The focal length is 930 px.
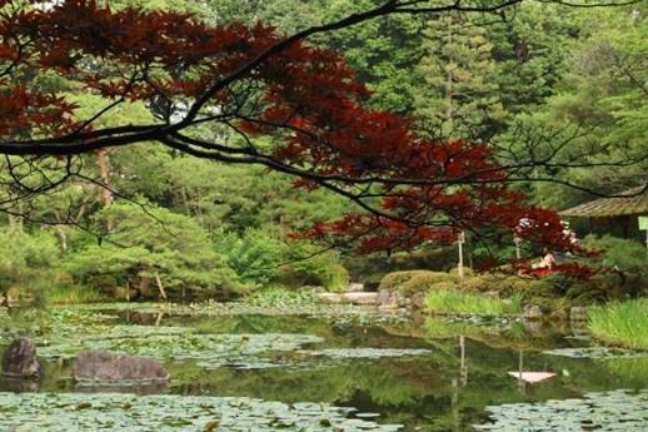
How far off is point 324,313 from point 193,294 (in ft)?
14.3

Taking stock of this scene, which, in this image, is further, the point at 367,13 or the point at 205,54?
the point at 205,54

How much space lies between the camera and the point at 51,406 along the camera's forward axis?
22.3ft

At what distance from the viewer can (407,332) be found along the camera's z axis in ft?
42.9

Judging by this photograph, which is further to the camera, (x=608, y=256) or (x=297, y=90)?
(x=608, y=256)

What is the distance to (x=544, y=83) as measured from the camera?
24973 mm

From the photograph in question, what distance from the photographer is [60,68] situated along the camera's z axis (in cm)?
293

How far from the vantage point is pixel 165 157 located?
2110 cm

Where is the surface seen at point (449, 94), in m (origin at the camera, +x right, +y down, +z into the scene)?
(3.09, -2.98, 22.81)

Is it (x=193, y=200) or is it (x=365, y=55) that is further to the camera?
(x=365, y=55)

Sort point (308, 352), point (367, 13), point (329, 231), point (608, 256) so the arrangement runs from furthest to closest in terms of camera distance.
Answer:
1. point (608, 256)
2. point (308, 352)
3. point (329, 231)
4. point (367, 13)

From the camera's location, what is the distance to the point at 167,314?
637 inches

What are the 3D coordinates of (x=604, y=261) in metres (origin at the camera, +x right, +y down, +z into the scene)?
(4.18, 0.66, 13.93)

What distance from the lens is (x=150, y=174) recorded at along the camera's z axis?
2109 centimetres

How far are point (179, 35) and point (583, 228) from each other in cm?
1929

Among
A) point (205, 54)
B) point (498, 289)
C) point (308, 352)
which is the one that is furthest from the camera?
point (498, 289)

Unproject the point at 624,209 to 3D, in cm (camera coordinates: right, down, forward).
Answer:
(538, -12, 1672)

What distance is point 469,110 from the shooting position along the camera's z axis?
21.3 metres

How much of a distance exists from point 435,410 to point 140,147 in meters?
14.3

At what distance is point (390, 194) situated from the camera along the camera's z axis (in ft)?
10.1

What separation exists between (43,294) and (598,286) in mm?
7908

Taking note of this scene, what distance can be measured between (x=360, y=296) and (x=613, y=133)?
252 inches

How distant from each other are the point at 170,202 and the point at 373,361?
1422 centimetres
